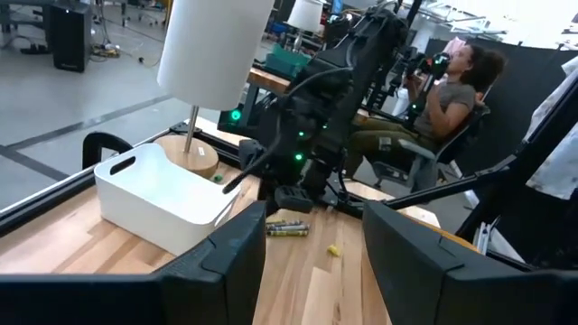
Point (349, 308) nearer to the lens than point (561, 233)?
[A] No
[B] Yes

B

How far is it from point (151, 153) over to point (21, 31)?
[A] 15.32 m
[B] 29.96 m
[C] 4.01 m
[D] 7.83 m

C

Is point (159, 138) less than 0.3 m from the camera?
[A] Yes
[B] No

B

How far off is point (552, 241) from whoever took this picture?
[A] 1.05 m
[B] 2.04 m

B

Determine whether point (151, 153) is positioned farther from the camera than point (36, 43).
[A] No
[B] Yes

A

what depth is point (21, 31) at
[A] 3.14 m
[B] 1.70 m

A

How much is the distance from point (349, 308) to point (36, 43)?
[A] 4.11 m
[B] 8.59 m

A

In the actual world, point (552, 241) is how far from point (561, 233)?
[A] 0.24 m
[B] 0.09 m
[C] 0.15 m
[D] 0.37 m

B

